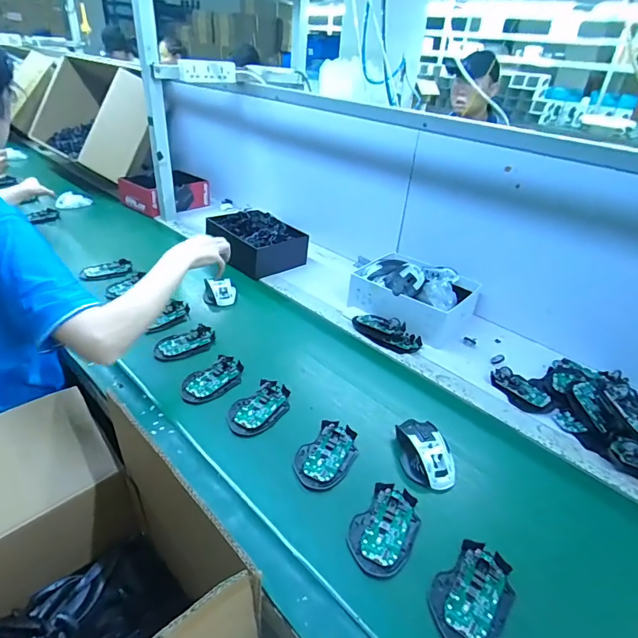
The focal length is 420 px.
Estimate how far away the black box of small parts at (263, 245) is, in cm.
113.6
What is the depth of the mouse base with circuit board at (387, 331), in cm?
87.3
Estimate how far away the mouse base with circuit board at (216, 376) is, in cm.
71.4
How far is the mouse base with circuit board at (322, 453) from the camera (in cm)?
60.4
